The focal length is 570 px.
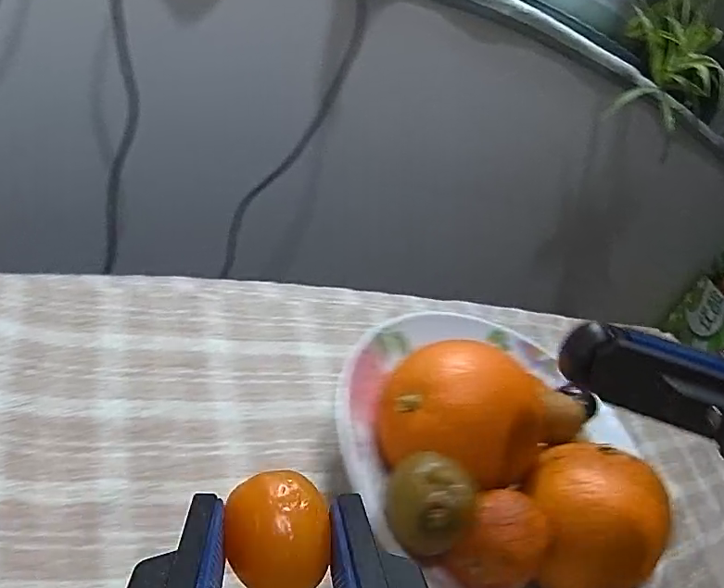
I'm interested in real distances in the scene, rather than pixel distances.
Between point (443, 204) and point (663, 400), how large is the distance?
43.1cm

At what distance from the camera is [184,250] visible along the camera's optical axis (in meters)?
0.487

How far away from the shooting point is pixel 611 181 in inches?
24.35

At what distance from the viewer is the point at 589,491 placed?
0.645ft

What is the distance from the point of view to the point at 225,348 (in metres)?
0.259

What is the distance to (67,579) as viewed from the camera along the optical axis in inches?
5.82

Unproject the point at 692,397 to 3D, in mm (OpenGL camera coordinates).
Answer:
(91, -25, -134)

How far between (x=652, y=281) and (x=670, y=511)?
27.00 inches

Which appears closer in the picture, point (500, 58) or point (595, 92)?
point (500, 58)

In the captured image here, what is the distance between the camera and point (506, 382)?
0.207m

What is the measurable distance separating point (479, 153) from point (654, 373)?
1.360 ft

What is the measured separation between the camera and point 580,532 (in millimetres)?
188

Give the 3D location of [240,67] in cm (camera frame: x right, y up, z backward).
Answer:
(-8.5, 17.2, -39.6)

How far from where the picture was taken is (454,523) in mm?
166

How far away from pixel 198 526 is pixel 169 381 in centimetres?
14.2

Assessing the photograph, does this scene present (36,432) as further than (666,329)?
No

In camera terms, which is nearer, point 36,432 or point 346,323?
point 36,432

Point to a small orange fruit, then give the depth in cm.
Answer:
(277,548), 10.3 cm
